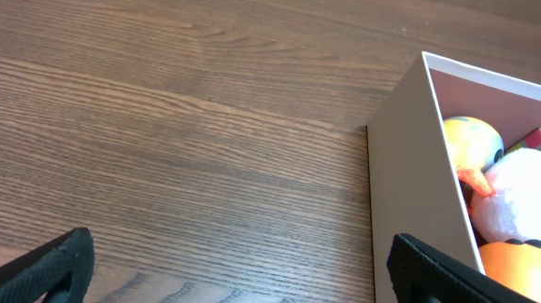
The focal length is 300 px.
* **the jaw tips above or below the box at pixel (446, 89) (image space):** Below
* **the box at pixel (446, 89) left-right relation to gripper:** Right
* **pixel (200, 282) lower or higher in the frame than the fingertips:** Lower
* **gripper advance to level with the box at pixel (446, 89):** 7.0 inches
